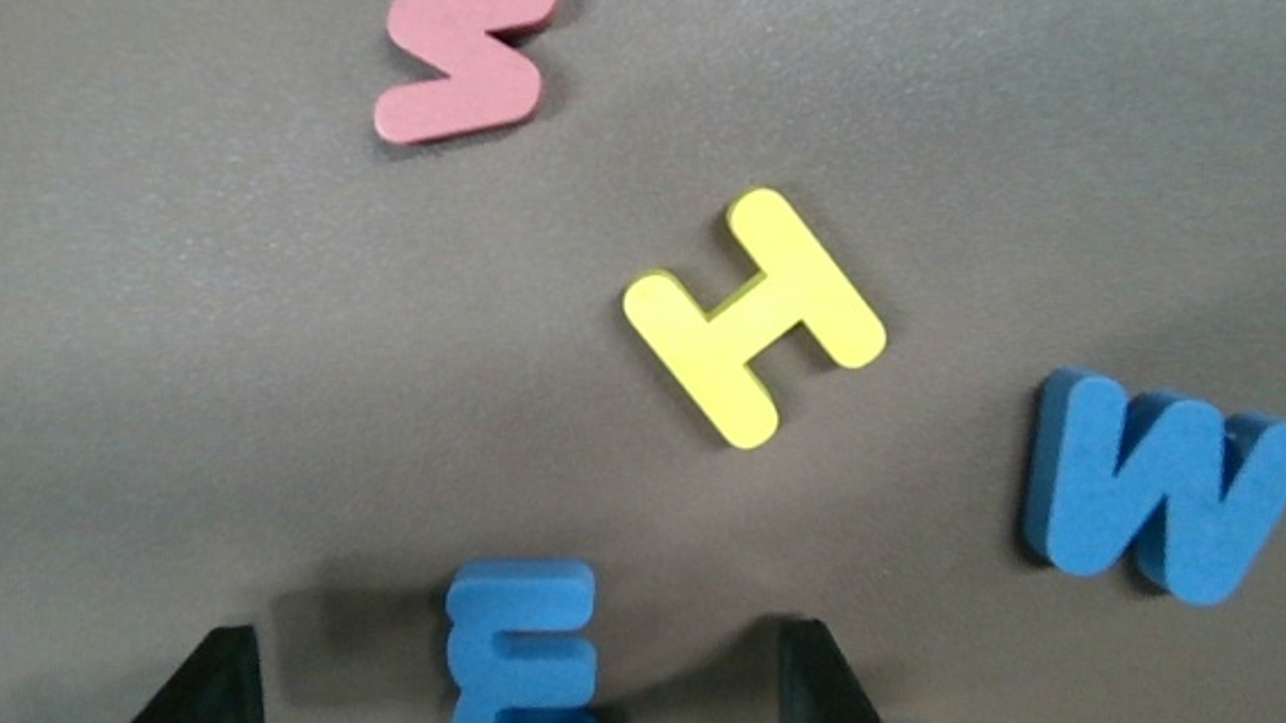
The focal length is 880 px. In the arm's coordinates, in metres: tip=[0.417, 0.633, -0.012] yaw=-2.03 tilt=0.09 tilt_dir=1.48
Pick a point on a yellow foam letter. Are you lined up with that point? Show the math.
Yellow foam letter: pixel (798, 289)
Spot straight below the gripper: (521, 635)
Error right in the picture ≈ 0.046 m
Error up in the picture ≈ 0.067 m
Picture right, in the arm's axes = (cos(yaw), sin(yaw)) = (cos(-2.03), sin(-2.03)) = (-0.443, -0.896)
Picture up, in the arm's axes = (-sin(yaw), cos(yaw)) = (0.896, -0.443)
Move = error right × picture right + error up × picture up = 0.046 × (-0.443, -0.896) + 0.067 × (0.896, -0.443) = (0.040, -0.071) m
Goal = tip + move = (0.417, 0.633) + (0.040, -0.071) = (0.457, 0.562) m
Distance to move = √(0.040² + (-0.071)²) = 0.081 m
Lined up (within 0.02 m)? 0.081 ≥ 0.02, so no
